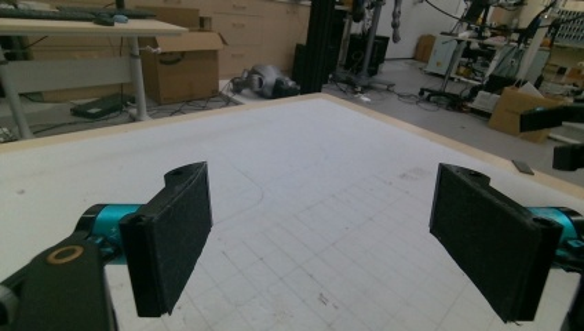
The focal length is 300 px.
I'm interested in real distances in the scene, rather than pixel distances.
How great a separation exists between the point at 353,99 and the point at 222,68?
1.332 m

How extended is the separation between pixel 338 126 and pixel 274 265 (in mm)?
334

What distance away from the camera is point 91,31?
118.8cm

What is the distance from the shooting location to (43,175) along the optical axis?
0.297 meters

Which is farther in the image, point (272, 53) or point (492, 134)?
point (272, 53)

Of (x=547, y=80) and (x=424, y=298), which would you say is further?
(x=547, y=80)

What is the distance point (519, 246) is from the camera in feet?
0.210

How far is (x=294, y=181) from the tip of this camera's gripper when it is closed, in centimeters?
22.9

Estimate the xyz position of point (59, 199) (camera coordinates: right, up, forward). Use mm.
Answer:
(-211, -31, 269)

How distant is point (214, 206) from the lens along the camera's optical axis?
287 mm

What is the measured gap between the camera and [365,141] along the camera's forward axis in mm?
474

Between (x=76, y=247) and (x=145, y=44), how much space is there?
2499mm

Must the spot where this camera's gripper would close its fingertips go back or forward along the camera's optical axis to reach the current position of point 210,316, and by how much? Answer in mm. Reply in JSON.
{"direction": "forward", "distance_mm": 76}

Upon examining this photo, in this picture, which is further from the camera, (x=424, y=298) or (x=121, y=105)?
(x=121, y=105)

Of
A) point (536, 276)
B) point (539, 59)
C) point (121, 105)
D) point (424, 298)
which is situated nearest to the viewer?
point (536, 276)

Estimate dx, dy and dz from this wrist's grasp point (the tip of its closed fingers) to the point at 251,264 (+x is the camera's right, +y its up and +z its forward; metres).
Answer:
(-0.041, -0.068, 0.116)

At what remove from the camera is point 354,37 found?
11.805 feet

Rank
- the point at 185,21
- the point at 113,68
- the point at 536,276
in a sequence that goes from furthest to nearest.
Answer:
the point at 185,21 > the point at 113,68 > the point at 536,276

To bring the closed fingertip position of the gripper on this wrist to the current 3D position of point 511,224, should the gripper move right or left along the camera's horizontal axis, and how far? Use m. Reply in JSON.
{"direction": "right", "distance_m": 0.040}

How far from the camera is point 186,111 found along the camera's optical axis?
2.262m

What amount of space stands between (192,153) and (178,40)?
211.4cm

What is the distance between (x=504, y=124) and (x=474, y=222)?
318.8 centimetres

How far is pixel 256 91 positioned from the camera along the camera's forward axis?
8.471ft

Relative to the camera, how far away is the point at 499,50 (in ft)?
10.896

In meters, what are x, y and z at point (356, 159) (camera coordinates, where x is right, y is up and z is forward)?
(0.087, 0.009, 0.410)

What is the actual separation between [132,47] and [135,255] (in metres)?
1.976

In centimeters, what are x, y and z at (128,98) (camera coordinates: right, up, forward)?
(-123.1, 50.3, 223.7)
